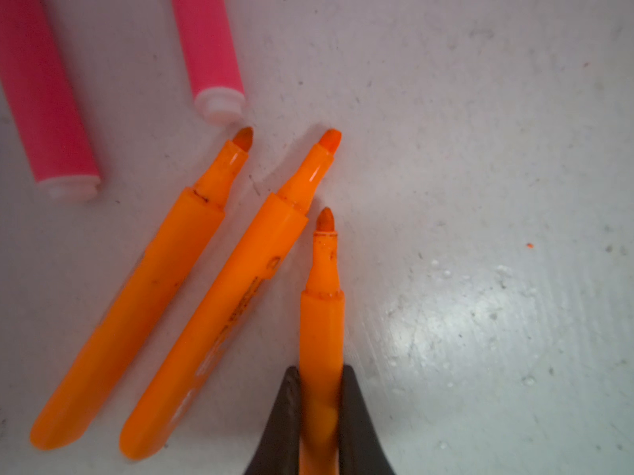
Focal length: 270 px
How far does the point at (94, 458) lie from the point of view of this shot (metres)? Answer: 0.103 m
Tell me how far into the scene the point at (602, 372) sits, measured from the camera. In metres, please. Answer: 0.097 m
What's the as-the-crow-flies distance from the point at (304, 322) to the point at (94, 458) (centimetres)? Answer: 9.8 cm
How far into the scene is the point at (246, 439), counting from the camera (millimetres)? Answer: 102 mm
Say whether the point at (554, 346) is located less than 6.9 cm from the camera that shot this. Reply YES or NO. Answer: NO
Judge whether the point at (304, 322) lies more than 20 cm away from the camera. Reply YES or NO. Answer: NO
